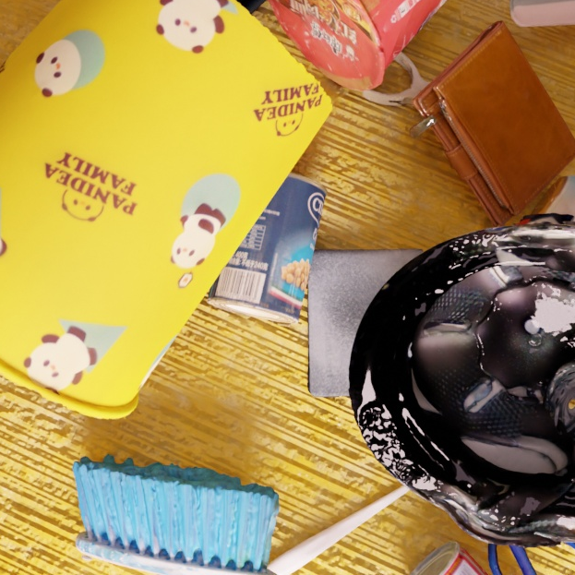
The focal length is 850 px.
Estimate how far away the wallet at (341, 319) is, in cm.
68.9
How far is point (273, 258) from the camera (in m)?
0.64
